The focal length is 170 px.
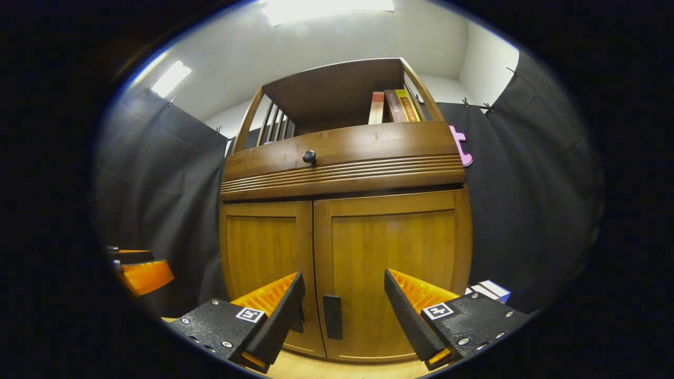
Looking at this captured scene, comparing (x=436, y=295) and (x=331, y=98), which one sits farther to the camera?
(x=331, y=98)

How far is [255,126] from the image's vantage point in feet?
3.87

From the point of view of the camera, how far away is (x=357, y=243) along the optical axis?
275mm

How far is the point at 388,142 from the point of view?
300mm

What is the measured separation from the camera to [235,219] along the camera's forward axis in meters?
0.35

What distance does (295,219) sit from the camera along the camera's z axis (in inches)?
12.56

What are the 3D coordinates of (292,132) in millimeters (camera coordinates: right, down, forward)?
(-247, -378, 834)

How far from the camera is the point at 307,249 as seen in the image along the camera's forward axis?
0.30 m

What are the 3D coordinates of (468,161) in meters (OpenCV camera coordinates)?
(0.699, -0.193, 0.685)

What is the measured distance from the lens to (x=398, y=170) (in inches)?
11.05

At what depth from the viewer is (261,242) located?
1.073 feet

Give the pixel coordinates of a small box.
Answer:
[491,287]

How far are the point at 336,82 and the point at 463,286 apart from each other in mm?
817

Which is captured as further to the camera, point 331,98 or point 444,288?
point 331,98

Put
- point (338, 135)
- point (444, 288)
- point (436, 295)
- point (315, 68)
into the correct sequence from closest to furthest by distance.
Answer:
point (436, 295), point (444, 288), point (338, 135), point (315, 68)

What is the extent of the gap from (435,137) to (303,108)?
67.7 cm

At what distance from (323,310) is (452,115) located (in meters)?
1.23

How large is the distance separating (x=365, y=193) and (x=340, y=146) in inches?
4.69
